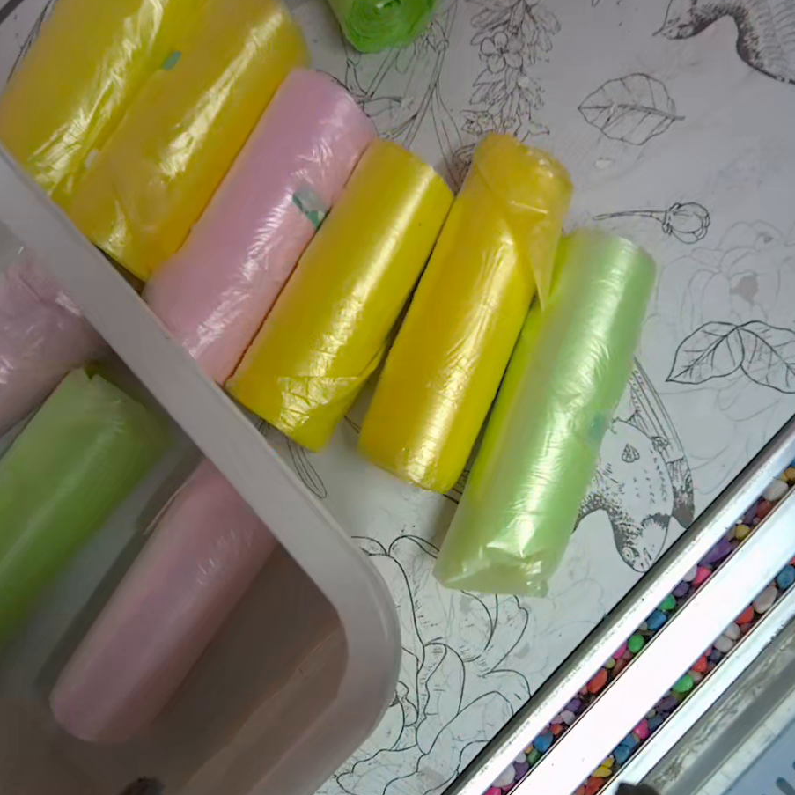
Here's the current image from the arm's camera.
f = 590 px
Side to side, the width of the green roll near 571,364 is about 0.048 metres.
